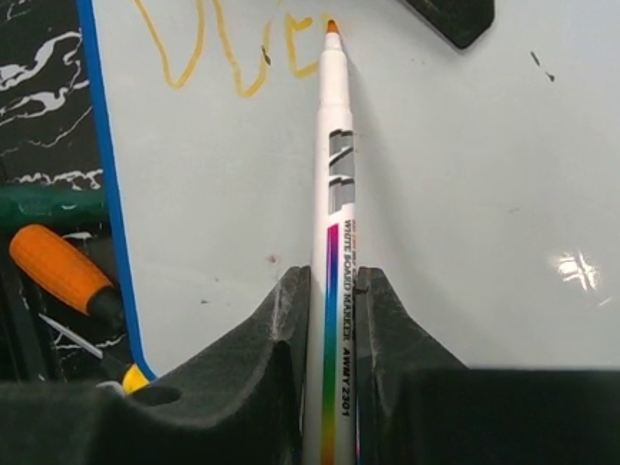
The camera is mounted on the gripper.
Which has the lower depth value, point (x=20, y=366) or point (x=16, y=115)?

point (x=20, y=366)

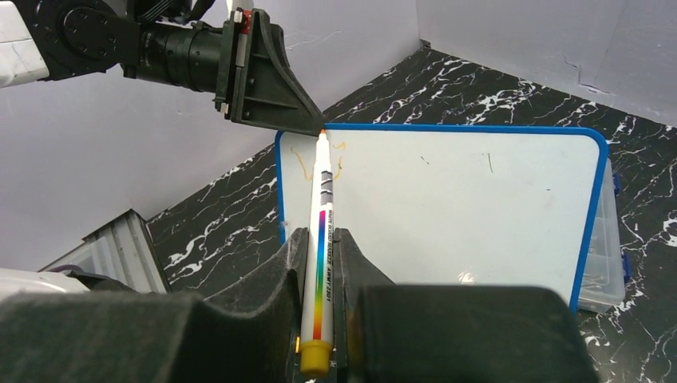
Which has the lower depth value, point (x=7, y=155) or point (x=474, y=142)?

point (x=474, y=142)

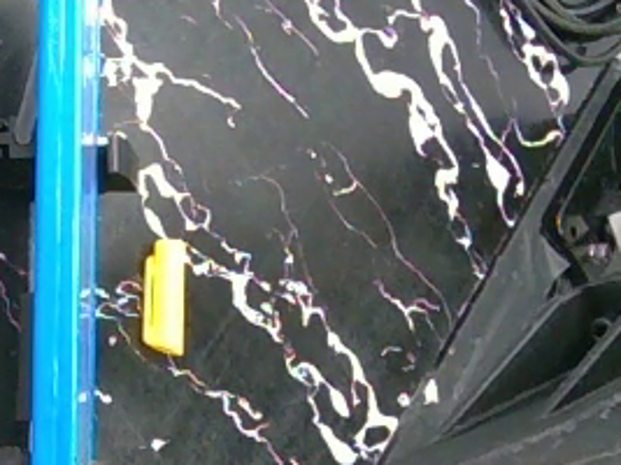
Which has the lower depth value, point (x=573, y=5) or point (x=305, y=452)?

point (x=305, y=452)

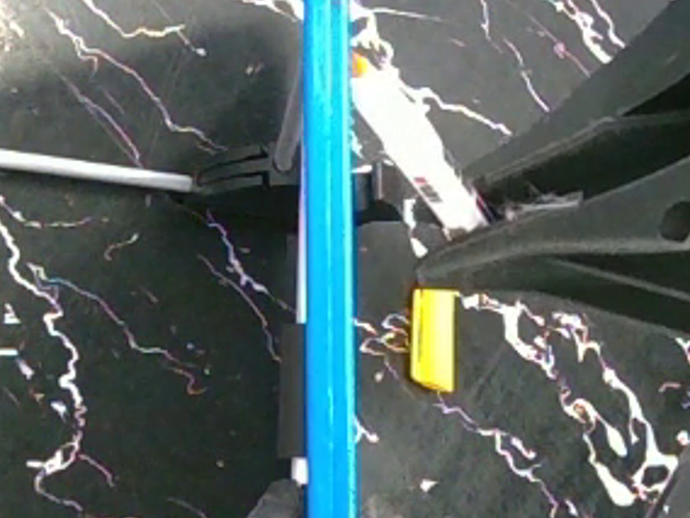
Which has the lower depth value, point (x=547, y=460) or point (x=64, y=25)?

point (x=64, y=25)

